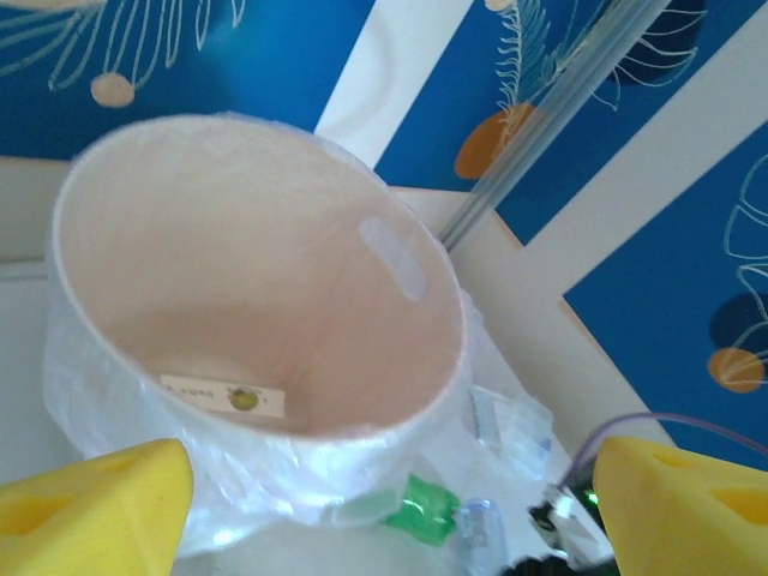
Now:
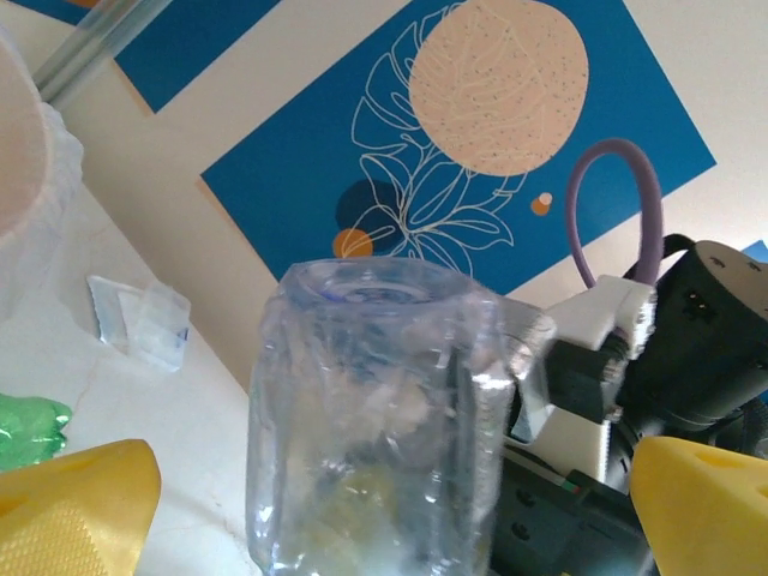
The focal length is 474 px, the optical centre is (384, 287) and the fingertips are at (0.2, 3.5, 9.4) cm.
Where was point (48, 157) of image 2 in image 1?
[464, 329]
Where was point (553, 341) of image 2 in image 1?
out of view
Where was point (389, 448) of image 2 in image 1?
out of view
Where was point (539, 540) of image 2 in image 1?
out of view
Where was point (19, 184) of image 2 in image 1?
[448, 349]
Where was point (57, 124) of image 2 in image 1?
[468, 304]
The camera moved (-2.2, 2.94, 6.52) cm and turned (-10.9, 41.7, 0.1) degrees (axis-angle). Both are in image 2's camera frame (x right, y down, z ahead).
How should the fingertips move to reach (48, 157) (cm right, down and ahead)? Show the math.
In image 1: (464, 329)
Lens distortion: small
With the camera's turn undone = (464, 329) rotated by (10.9, -41.7, -0.1) degrees = (85, 234)
Parallax in y = 234 − 157 = 77 px
Pixels from centre = 234 − 287 = -53 px
Depth = (focal length × move down − pixels from centre × move ahead) ÷ parallax = (474 × 2.94 − (-53) × 6.52) ÷ 77 = (1393.56 − (-345.56)) ÷ 77 = 1739.12 ÷ 77 = 22.6 cm
Right of the camera ≈ -16.3 cm
Down from the camera ≈ -6.3 cm
Offset = (right, down, depth) − fingertips = (-16.3, -6.3, 22.6) − (0.2, 3.5, 9.4) = (-16.5, -9.8, 13.2) cm
Between the fingers? no
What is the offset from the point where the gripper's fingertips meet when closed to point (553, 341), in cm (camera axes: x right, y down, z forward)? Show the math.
In image 1: out of view, so can't triangulate
Depth ≈ 13.0 cm
Right of the camera = (x − centre x) × depth ÷ focal length = (553 − 384) × 13.0 ÷ 474 = 4.6 cm
Down from the camera = (y − centre y) × depth ÷ focal length = (341 − 287) × 13.0 ÷ 474 = 1.5 cm
Offset = (right, down, depth) − fingertips = (4.6, 1.5, 13.0) − (0.2, 3.5, 9.4) = (4.4, -2.0, 3.6) cm
Between the fingers? no
